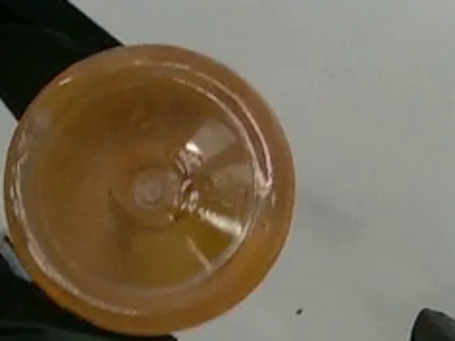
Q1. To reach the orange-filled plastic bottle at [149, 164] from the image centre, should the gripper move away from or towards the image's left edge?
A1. Towards

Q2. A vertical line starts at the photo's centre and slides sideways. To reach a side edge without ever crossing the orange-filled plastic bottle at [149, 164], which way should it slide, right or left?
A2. Right

